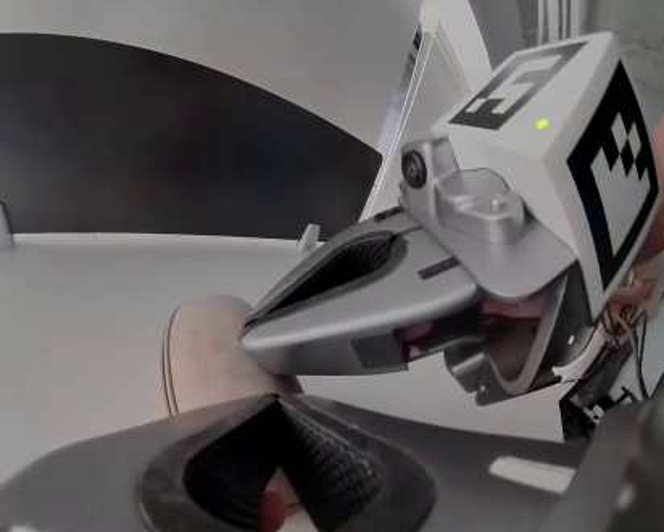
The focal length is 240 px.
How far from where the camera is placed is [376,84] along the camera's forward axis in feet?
2.32

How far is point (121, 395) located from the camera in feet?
0.35

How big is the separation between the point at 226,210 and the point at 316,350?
1.045ft

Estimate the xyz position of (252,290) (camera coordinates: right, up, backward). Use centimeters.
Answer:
(-9.7, -3.1, -28.6)

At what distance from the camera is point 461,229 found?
94 millimetres

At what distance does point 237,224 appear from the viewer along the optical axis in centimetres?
37.4

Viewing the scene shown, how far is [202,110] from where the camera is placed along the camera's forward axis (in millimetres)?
250

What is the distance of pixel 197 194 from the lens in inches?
11.85

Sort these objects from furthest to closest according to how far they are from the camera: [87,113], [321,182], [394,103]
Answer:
[394,103], [321,182], [87,113]

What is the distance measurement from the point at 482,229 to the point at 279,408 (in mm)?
107

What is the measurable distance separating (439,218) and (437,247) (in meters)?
0.02

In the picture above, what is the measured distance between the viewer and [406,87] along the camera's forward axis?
851mm

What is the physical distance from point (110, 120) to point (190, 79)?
106 mm

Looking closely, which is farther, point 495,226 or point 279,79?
point 279,79

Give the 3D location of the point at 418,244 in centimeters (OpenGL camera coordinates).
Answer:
(3.8, 1.0, -10.8)

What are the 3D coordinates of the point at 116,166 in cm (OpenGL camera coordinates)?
(-24.3, 12.3, -20.6)

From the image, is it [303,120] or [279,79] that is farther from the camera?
[279,79]

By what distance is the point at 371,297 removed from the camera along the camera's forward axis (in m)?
0.09

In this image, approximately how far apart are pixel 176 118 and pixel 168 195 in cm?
10.1

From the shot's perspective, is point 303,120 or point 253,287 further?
point 303,120

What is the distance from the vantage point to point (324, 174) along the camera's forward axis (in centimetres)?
45.8

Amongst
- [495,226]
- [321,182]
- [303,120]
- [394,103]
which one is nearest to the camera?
[495,226]

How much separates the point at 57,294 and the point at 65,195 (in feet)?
0.41
